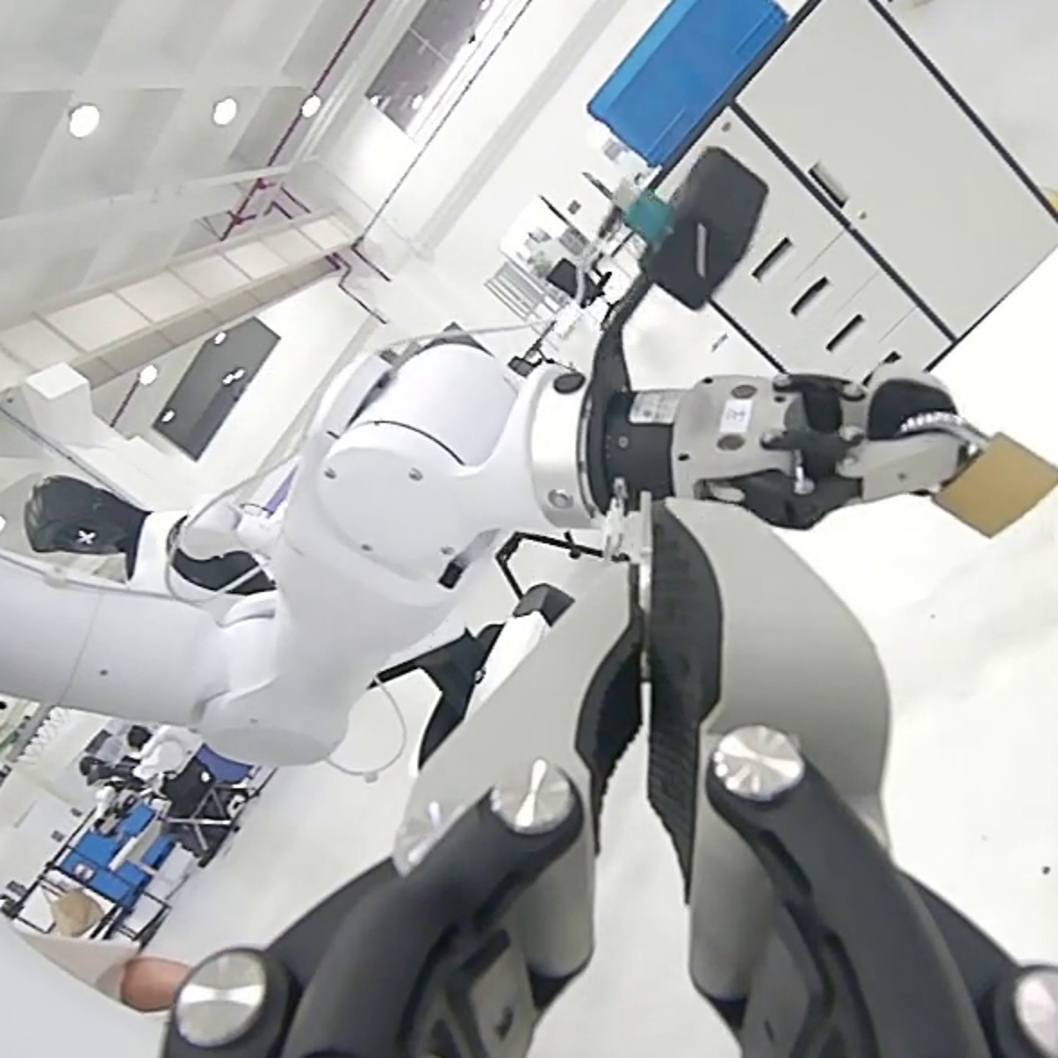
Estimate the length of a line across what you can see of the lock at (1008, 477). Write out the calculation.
Physical span ≈ 3.9 cm
Edges: (964, 522), (1034, 452)
Apparent span = √((1034 − 964)² + (522 − 452)²) = 99 px
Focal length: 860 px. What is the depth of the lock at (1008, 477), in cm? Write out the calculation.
Distance from the camera = focal length × physical span / apparent span = 860 × 3.9 / 99 = 33.9 cm
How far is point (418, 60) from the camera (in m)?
5.840
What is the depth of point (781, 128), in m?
1.957
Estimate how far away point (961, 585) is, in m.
0.423
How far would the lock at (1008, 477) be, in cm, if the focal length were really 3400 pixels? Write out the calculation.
Distance from the camera = focal length × physical span / apparent span = 3400 × 3.9 / 99 = 133.9 cm
